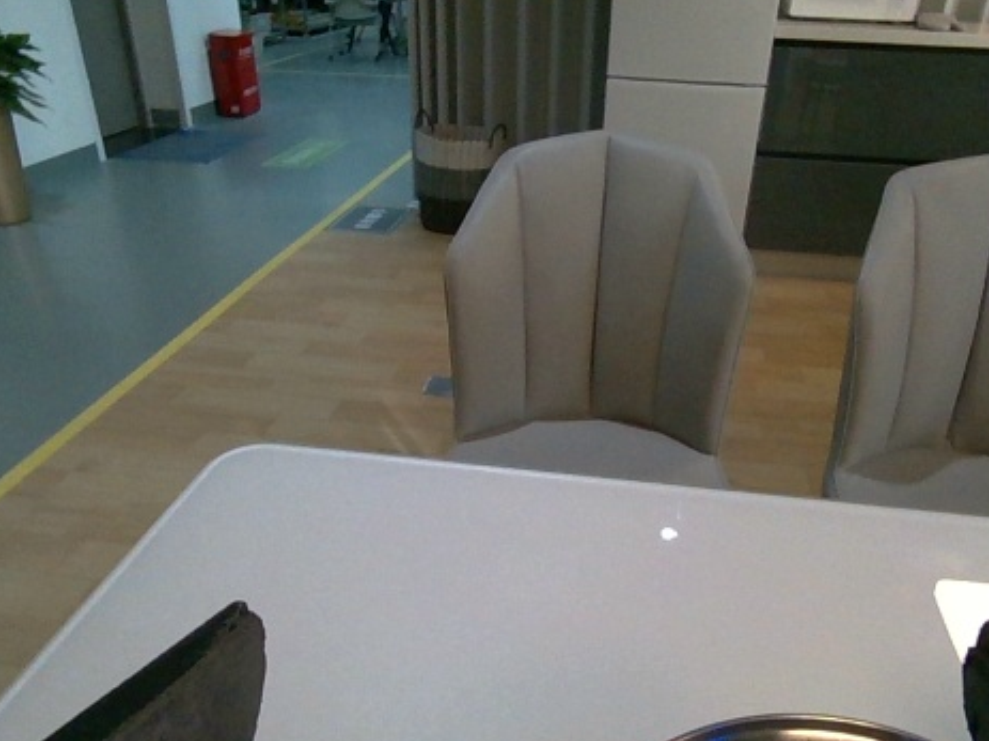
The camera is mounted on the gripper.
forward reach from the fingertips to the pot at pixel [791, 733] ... 18.2 centimetres.
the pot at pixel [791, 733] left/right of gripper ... Right.
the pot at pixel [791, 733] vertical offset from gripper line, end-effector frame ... Down: 21.7 centimetres.
